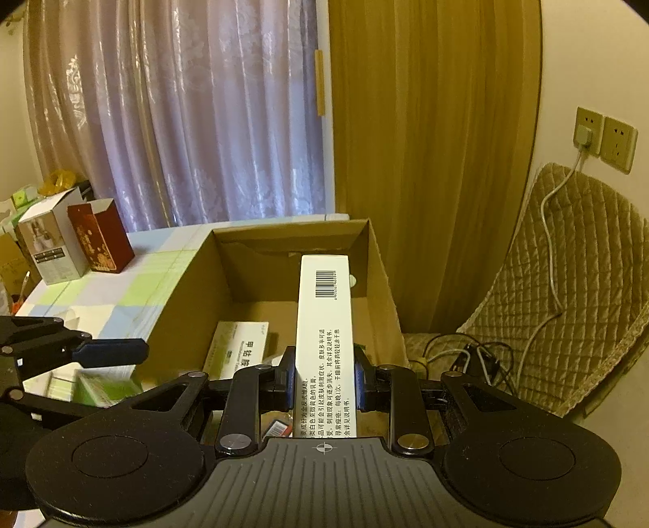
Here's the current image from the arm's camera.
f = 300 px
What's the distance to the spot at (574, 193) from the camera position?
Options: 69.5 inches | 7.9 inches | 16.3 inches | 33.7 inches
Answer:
16.3 inches
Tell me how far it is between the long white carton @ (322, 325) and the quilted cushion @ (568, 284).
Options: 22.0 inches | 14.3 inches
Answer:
22.0 inches
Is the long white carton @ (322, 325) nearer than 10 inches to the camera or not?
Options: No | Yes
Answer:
Yes
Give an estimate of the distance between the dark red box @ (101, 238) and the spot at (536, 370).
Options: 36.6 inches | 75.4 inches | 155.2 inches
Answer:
36.6 inches
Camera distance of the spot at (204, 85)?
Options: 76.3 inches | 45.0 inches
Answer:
45.0 inches
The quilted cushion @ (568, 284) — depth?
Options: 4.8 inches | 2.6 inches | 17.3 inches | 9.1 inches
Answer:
17.3 inches
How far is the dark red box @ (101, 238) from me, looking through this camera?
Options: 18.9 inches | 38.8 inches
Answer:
18.9 inches
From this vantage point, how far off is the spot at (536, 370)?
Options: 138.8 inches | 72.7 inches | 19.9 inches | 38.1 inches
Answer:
19.9 inches
